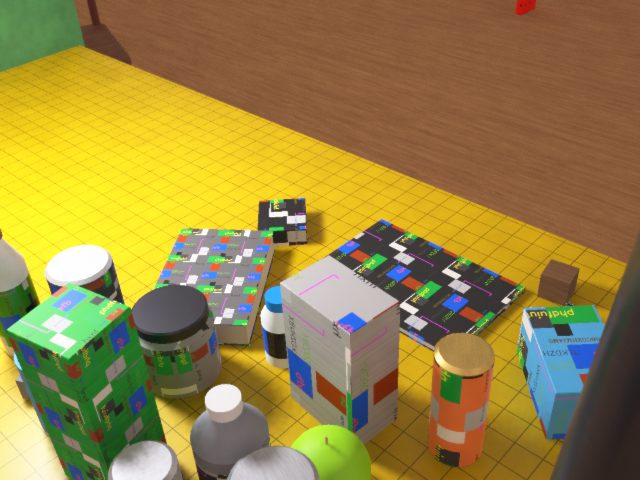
Q: I'd like the distance from the camera to the spot at pixel (206, 189).
(A) 1883 mm
(B) 668 mm
(C) 398 mm
(D) 1121 mm
A: D
Q: What's the distance to the jar at (177, 340) from the camera position?
(A) 201 mm
(B) 380 mm
(C) 1366 mm
(D) 721 mm
A: D
Q: What is the distance between the camera and the book at (428, 283)?
(A) 423 mm
(B) 94 mm
(C) 200 mm
(D) 895 mm
A: D
Q: What distance separates the spot at pixel (418, 331) from the camera?
(A) 825 mm
(B) 314 mm
(C) 509 mm
(D) 1337 mm
A: A
Q: I need to know: is the can at (459, 398) nearer the camera than the block at (558, 282) is?
(A) No
(B) Yes
A: B
Q: Is the spot at pixel (534, 172) more than 1000 mm from where the picture was taken?
(A) Yes
(B) No
A: A
